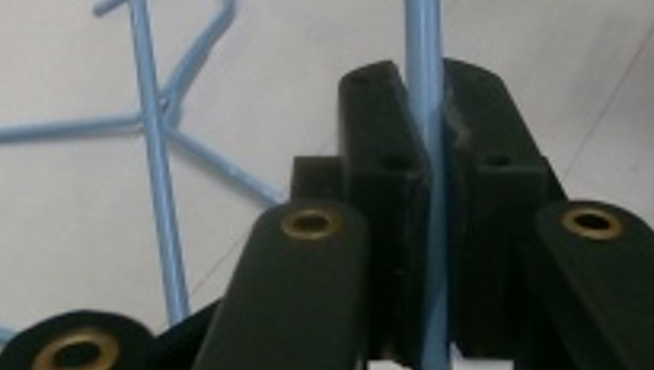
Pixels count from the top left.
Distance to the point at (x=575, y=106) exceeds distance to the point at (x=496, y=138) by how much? The depth gap between the point at (x=496, y=138) and the farther point at (x=575, y=106) is 23.1 centimetres.
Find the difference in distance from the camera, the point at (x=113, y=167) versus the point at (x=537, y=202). Along the optical axis, the point at (x=113, y=167) is offset behind the point at (x=537, y=202) by 19.8 centimetres.
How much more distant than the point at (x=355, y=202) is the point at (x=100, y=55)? The front-to-back separation from the point at (x=355, y=202) back to the point at (x=100, y=55) is 22.8 centimetres.
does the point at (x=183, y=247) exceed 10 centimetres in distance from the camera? yes
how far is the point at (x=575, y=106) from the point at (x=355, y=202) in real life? The real-world distance between the point at (x=355, y=202) and the point at (x=575, y=106) is approximately 26.4 centimetres.
